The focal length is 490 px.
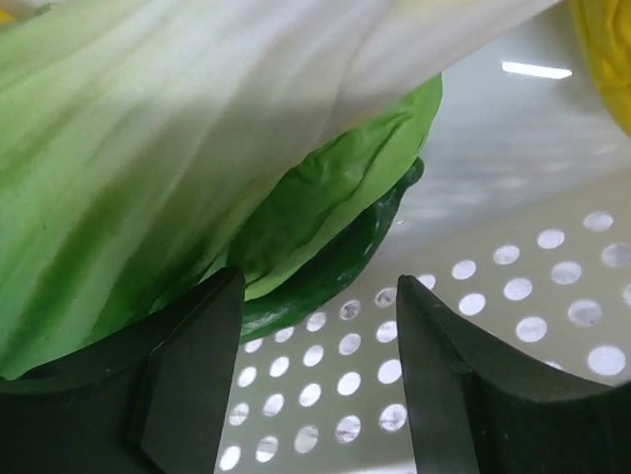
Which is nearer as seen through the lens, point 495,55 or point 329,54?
point 329,54

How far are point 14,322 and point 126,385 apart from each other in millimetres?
70

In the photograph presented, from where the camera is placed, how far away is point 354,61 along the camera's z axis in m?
0.113

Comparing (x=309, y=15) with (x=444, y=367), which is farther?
(x=309, y=15)

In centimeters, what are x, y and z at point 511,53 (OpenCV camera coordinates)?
(6.0, -5.6, 14.4)

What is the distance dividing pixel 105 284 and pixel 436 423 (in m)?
0.087

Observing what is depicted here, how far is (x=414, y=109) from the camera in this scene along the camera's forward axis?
0.437 ft

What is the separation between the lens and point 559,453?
0.041 m

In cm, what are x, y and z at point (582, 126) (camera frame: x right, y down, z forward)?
(8.8, -3.6, 15.6)

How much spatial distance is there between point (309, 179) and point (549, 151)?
8.7 cm

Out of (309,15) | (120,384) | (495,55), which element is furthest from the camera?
(495,55)

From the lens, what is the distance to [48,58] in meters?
0.110

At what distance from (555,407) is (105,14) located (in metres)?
0.113

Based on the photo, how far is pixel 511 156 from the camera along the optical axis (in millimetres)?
165

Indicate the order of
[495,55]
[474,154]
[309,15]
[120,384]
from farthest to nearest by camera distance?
[474,154], [495,55], [309,15], [120,384]

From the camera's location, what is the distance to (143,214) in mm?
121

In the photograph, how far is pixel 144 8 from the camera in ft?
0.345

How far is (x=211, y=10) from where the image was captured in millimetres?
104

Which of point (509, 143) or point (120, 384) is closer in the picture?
point (120, 384)

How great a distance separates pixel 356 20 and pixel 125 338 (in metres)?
0.081

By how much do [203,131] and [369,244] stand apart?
0.067 meters

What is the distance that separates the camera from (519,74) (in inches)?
5.82

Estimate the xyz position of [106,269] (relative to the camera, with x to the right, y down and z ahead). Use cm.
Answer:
(-5.1, 0.8, 12.2)
